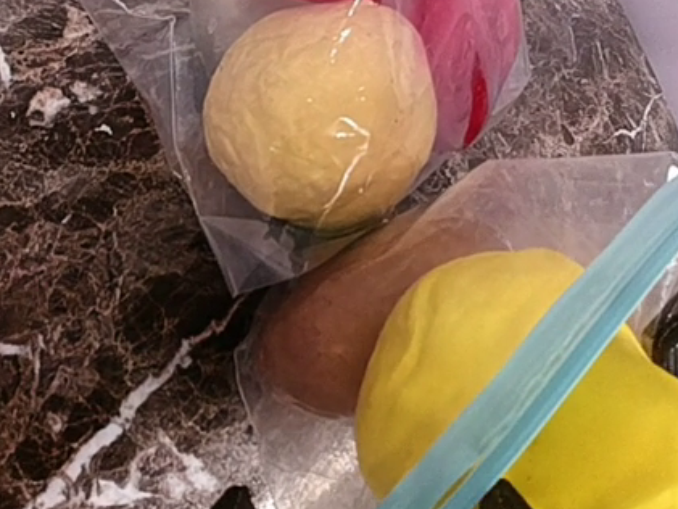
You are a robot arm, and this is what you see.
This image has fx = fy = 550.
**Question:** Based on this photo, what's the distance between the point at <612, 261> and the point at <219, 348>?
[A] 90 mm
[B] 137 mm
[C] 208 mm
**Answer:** B

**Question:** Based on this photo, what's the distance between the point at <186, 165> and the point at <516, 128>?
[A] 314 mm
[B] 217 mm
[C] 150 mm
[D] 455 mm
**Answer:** B

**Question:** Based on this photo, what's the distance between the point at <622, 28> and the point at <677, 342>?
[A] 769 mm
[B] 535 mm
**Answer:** B

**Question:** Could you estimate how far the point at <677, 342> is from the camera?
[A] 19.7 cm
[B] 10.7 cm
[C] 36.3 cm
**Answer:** B

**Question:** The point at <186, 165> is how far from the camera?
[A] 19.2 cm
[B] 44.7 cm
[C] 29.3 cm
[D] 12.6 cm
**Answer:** A

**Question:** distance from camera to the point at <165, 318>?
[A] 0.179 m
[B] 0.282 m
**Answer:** A

